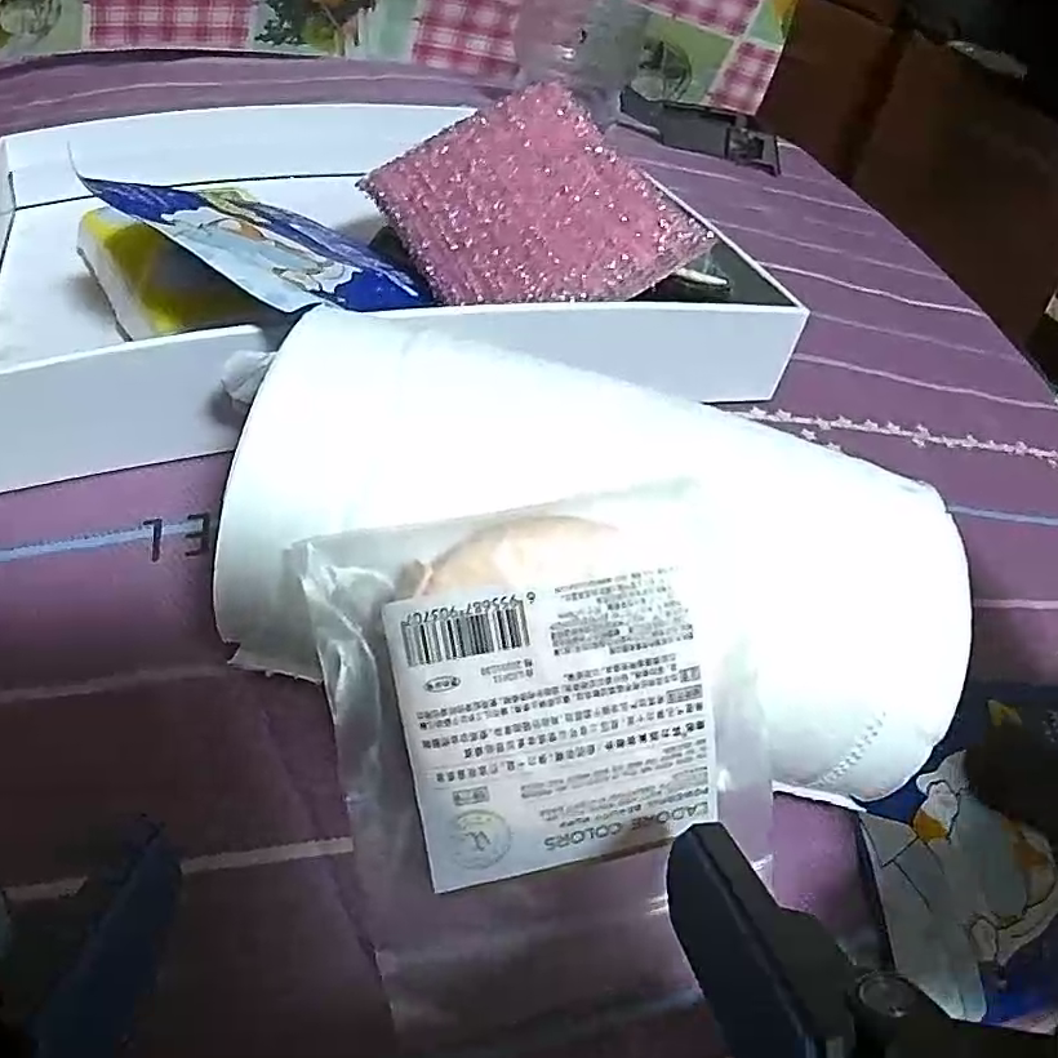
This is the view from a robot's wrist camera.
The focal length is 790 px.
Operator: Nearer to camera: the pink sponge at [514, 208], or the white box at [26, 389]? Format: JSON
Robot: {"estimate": "white box"}
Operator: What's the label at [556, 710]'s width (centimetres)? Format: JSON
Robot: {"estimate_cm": 4.9}
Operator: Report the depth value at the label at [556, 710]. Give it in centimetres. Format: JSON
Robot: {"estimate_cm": 12.2}
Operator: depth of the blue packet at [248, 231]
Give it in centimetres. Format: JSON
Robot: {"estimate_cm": 21.0}
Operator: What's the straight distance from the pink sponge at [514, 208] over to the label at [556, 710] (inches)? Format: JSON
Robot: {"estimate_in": 6.7}
